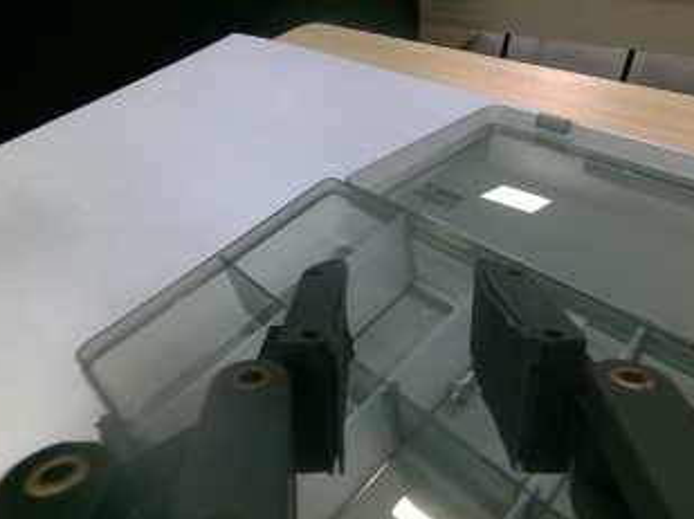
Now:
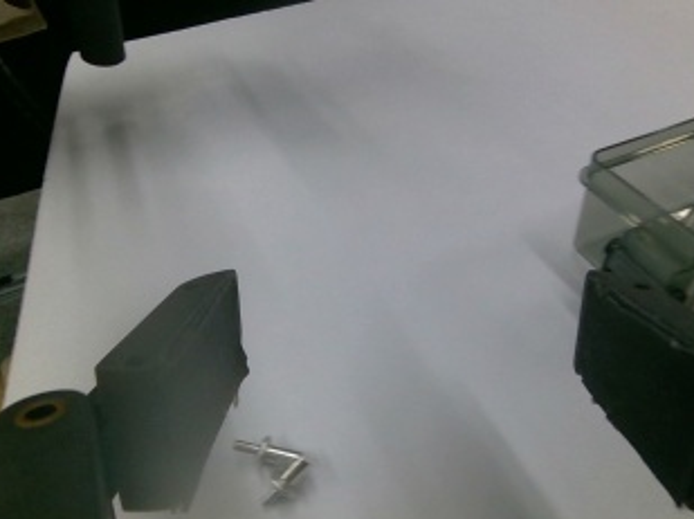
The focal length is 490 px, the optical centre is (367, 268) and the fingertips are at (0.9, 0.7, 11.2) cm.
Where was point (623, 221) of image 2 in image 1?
[102, 408]
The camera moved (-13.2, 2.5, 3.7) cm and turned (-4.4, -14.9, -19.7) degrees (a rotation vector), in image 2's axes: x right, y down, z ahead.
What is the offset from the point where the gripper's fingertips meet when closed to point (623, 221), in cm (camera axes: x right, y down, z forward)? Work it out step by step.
In image 1: (102, 408)
Lens distortion: small
With the camera's turn undone = (102, 408) rotated by (4.4, 14.9, 19.7) degrees = (228, 291)
Shift in x = 228 - 623 = -395 px
Pixels from centre = 228 - 367 = -139 px
Depth = (focal length · move right - pixels from centre · move ahead) / shift = (490 · (-13.2) - (-139) · 3.7) / (-395) = (-6468 - (-514.3)) / (-395) = -5953.7 / (-395) = 15.1 cm
Right of the camera = (x - centre x) · depth / focal length = (623 - 367) · 15.1 / 490 = 7.9 cm
Down from the camera = (y - centre y) · depth / focal length = (221 - 268) · 15.1 / 490 = -1.4 cm
From the fingertips = (right, down, depth) - fingertips = (7.9, -1.4, 15.1) - (0.9, 0.7, 11.2) = (7.0, -2.1, 3.9) cm
Is that point where the fingertips would close? no
